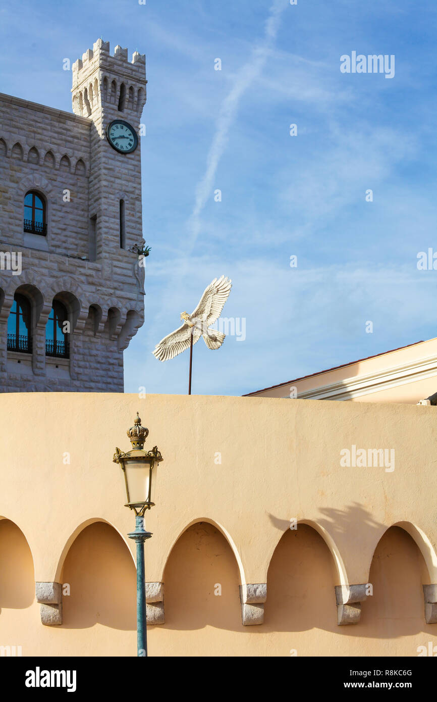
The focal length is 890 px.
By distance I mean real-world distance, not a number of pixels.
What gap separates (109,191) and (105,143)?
144 cm

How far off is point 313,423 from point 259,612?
8.44ft

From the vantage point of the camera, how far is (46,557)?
1084 cm

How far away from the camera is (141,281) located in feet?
85.0

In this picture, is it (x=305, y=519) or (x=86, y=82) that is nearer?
(x=305, y=519)

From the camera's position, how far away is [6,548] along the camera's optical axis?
37.0 ft

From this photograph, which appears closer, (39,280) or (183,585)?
(183,585)

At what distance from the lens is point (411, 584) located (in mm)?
12344

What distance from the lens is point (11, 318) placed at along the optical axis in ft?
78.2

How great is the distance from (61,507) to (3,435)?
4.03ft

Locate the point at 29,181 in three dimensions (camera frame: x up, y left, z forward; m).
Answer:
(4.67, 5.20, 24.47)

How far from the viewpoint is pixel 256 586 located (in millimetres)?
11203

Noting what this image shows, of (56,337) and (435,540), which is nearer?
(435,540)

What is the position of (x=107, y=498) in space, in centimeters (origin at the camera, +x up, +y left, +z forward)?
(-184, 138, 1111)

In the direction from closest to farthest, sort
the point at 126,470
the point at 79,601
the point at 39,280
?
the point at 126,470
the point at 79,601
the point at 39,280

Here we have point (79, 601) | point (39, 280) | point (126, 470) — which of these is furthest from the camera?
point (39, 280)

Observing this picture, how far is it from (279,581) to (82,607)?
258 centimetres

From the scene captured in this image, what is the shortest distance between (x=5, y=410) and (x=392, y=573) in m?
5.70

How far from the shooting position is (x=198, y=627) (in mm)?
11242

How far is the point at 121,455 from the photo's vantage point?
29.2ft

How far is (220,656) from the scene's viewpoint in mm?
11125

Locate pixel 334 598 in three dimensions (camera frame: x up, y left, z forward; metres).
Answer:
(-3.28, -1.54, 11.80)

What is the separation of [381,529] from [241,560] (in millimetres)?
2053
